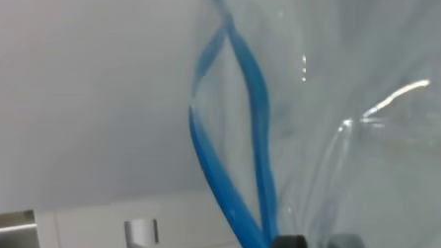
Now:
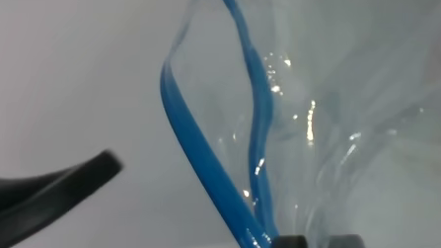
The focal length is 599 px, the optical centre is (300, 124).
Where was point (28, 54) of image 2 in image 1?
out of view
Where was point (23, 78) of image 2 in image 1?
out of view
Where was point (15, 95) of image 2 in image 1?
out of view
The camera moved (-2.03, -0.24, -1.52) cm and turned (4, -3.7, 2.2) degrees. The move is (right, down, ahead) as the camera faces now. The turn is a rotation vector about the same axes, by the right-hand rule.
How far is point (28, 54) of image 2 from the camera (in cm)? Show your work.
Same point in image 1: out of view, so can't triangulate
Depth ≈ 72.8 cm
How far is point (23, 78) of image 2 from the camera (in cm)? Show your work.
Same point in image 1: out of view, so can't triangulate
Depth ≈ 73.6 cm
